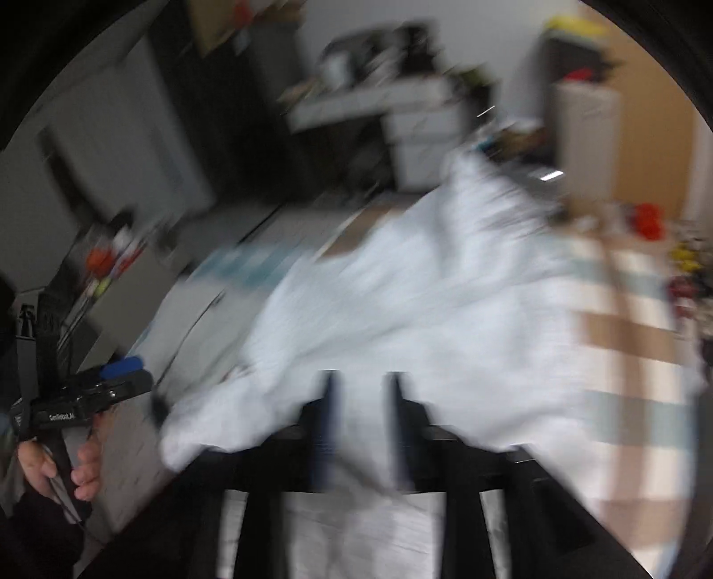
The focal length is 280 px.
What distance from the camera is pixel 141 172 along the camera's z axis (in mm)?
1974

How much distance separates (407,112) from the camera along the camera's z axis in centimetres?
110.5

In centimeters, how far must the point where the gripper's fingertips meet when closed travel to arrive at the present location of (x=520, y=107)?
176.8

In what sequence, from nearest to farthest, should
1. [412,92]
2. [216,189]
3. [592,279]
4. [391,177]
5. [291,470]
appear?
[291,470] → [592,279] → [412,92] → [391,177] → [216,189]

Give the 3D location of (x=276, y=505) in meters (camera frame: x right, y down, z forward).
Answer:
(-0.019, 0.045, 0.048)

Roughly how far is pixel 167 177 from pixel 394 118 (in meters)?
2.458

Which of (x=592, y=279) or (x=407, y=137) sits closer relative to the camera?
(x=592, y=279)

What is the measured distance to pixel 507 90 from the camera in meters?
1.031

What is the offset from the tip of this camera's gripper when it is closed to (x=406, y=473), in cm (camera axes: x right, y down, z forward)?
(1.2, 1.2, -6.2)

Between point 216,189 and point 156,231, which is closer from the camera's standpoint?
point 156,231

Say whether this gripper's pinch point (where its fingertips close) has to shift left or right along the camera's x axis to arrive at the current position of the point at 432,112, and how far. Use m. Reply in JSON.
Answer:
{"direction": "right", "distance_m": 0.343}

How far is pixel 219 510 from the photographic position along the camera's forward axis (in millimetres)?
49

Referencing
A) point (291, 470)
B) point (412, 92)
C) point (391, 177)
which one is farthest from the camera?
point (391, 177)

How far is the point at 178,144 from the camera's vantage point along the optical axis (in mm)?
1769

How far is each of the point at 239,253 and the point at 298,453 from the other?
0.724m

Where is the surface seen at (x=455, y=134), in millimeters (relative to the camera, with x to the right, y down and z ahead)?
(463, -837, 1102)

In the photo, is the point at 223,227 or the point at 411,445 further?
the point at 223,227

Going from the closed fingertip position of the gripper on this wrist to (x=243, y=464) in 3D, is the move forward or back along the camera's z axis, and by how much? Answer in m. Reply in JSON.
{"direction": "back", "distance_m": 0.070}

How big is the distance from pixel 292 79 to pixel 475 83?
112.9cm

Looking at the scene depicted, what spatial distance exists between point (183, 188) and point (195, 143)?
2.227 ft

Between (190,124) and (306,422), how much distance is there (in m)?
2.565

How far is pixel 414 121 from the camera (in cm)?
112.9

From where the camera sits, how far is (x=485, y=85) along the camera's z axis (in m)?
0.922

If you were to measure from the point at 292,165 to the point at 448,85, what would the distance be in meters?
1.067

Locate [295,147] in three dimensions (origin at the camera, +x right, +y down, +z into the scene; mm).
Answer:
(-410, -987, 1477)

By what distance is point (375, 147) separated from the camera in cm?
142.0

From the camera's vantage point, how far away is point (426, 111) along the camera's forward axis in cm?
106.6
